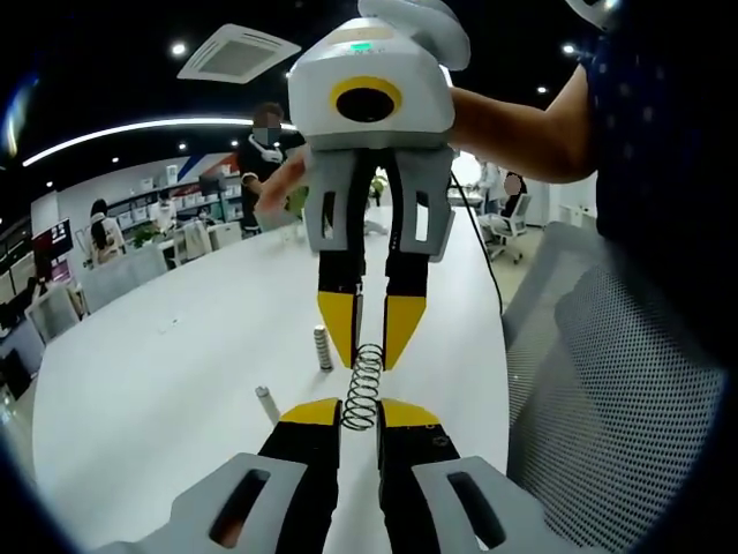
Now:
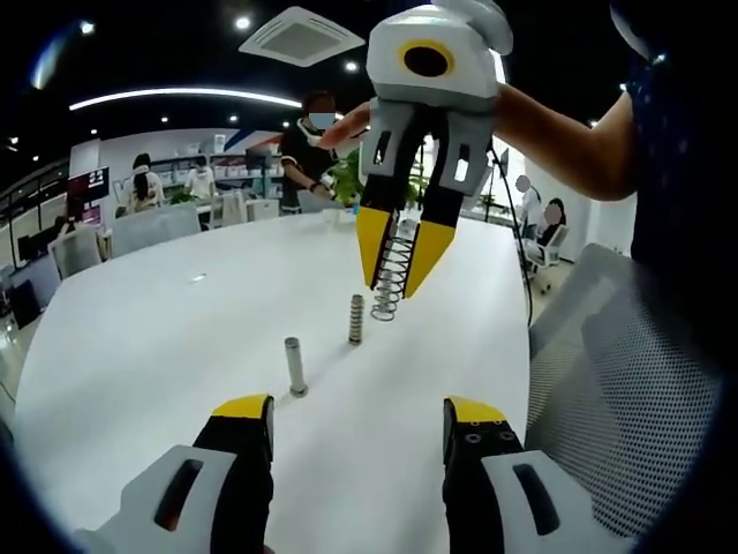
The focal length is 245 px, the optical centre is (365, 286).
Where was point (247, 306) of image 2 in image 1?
[221, 349]
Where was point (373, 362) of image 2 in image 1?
[347, 388]
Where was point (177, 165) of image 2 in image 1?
[134, 204]
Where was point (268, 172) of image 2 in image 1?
[224, 195]
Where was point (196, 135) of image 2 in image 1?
[149, 170]
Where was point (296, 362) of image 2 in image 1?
[272, 409]
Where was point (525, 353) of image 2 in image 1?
[500, 347]
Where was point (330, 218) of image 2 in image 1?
[289, 235]
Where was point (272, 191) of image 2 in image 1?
[231, 212]
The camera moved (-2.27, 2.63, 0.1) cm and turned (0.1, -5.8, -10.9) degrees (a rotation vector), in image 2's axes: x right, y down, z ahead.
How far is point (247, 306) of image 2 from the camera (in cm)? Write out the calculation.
Same point in image 1: (221, 349)
Lens distortion: too large to triangulate
Depth ≈ 33.8 cm
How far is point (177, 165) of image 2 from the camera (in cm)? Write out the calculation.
Same point in image 1: (134, 204)
Lens distortion: too large to triangulate
Depth ≈ 304.7 cm
